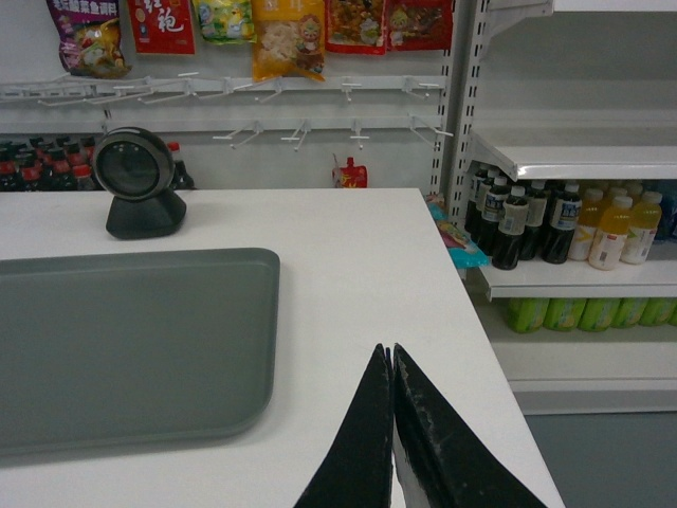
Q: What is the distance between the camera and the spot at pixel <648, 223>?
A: 1.036 m, roughly.
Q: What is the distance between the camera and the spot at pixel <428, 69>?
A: 1.091 m, roughly.
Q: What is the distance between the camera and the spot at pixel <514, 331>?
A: 1.253 m, roughly.
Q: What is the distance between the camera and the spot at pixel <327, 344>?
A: 0.377 m, roughly.
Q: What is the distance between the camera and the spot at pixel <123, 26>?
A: 0.990 m, roughly.
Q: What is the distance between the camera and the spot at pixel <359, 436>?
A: 0.071 m, roughly.
